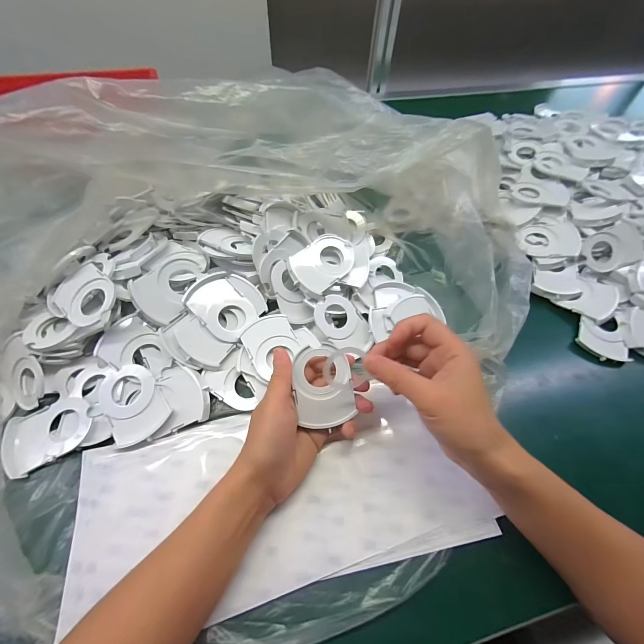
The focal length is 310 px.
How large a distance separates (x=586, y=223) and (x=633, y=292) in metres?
0.11

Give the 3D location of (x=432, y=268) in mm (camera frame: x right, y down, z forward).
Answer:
(156, -75, 444)

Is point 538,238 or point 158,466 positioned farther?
point 538,238

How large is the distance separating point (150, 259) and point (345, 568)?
35.8 cm

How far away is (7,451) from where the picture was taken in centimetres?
29.5

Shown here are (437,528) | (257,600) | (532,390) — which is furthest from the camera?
(532,390)

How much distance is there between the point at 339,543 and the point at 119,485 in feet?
0.66

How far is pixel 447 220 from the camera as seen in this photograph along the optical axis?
1.301 feet

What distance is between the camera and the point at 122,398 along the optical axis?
0.32m

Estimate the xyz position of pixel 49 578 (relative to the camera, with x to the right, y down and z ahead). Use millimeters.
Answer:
(-219, 207, 252)

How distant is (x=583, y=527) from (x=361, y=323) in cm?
25.0

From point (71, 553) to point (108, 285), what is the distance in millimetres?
236

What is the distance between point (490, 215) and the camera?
1.487 ft

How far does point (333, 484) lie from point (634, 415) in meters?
0.34

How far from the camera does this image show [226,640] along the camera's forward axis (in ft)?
0.76

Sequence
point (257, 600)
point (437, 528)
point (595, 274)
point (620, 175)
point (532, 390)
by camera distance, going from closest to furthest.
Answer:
point (257, 600)
point (437, 528)
point (532, 390)
point (595, 274)
point (620, 175)

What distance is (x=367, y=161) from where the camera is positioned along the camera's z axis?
38.3 centimetres

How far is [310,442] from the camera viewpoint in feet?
0.95

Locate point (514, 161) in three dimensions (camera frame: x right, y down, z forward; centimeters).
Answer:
(30.8, -25.7, 50.0)

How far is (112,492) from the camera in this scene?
278 millimetres

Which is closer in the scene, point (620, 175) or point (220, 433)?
point (220, 433)

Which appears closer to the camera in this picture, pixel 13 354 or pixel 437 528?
pixel 437 528

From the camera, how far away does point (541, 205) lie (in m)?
0.44
